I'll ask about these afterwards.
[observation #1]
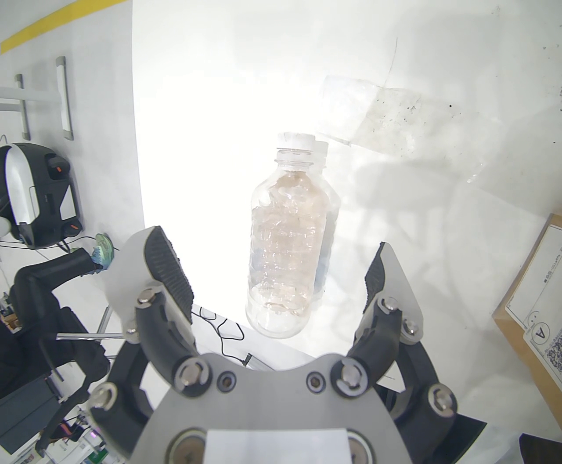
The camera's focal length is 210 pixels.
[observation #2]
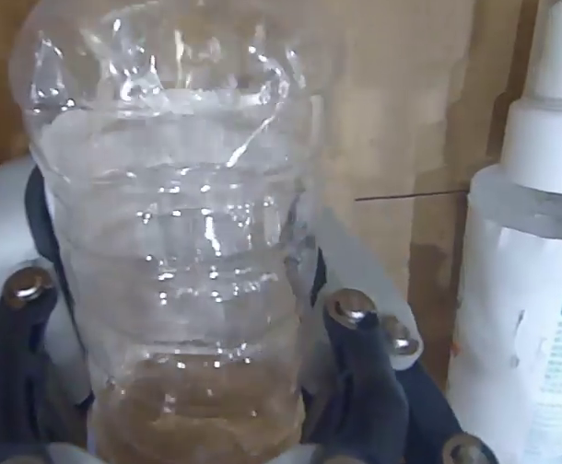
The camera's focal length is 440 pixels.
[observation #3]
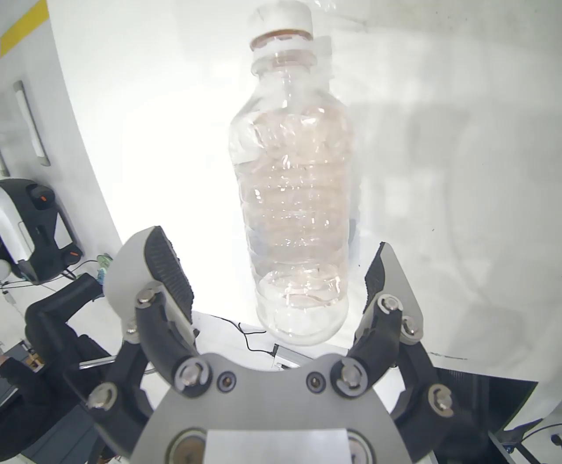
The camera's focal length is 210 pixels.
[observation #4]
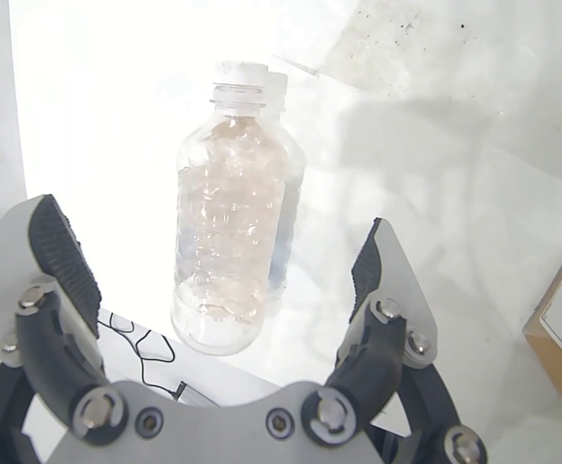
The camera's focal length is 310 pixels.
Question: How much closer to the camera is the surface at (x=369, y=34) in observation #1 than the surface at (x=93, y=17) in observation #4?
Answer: 4.2 centimeters

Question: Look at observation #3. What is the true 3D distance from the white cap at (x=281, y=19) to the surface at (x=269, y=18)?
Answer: 0.5 centimeters

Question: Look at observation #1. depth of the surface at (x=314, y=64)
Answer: 16.7 centimeters

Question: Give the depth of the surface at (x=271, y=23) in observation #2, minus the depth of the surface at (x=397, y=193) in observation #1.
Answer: -9.7 centimeters

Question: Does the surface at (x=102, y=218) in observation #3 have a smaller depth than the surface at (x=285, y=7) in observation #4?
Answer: No

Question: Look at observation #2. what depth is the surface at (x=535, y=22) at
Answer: 12.0 centimeters

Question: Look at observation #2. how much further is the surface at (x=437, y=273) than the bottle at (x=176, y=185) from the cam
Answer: 7.8 centimeters

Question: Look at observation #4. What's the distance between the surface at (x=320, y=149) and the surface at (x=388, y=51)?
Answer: 6.3 centimeters

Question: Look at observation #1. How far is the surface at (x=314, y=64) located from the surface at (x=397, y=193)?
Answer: 12.6 centimeters

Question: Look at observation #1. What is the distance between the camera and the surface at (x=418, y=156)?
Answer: 16.0 centimeters

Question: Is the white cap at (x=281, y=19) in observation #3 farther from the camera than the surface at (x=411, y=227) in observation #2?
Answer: No

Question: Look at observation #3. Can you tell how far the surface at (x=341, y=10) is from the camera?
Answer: 10.3 centimeters

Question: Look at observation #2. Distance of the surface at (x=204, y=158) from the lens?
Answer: 7.9 centimeters

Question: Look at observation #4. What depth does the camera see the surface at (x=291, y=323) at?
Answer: 25.2 centimeters

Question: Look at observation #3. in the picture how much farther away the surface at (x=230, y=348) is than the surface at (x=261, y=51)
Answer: 131.6 centimeters

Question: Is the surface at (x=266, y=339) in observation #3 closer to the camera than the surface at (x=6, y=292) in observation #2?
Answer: No

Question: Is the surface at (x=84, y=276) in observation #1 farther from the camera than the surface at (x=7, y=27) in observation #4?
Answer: Yes

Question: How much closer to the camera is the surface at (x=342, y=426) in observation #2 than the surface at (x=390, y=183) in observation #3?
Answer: 5.7 centimeters

